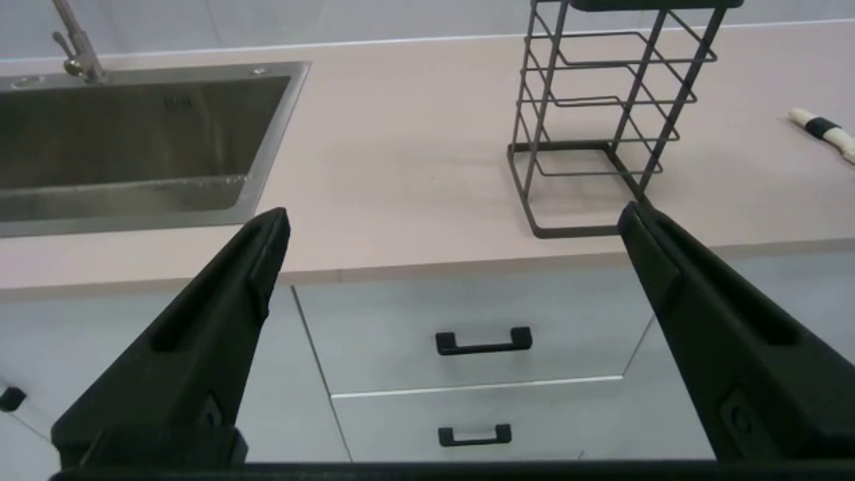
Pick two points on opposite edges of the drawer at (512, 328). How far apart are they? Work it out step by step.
Actual span ≈ 34.6 cm
Endpoints: (313, 340), (648, 320)
Span in the image = √((648 - 313)² + (340 - 320)²) = 336 px
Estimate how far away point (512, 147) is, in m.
0.488
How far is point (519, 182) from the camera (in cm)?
44.5
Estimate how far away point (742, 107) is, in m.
0.596
